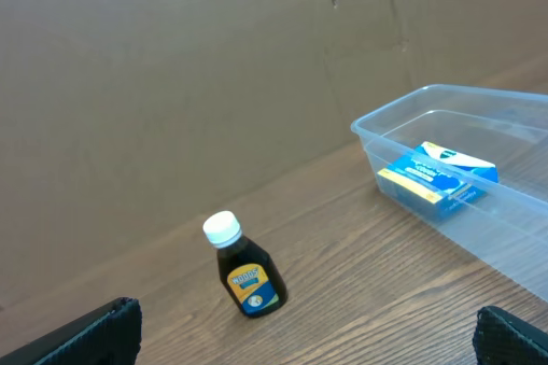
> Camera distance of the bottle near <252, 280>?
32.6 cm
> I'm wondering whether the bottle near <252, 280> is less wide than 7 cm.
yes
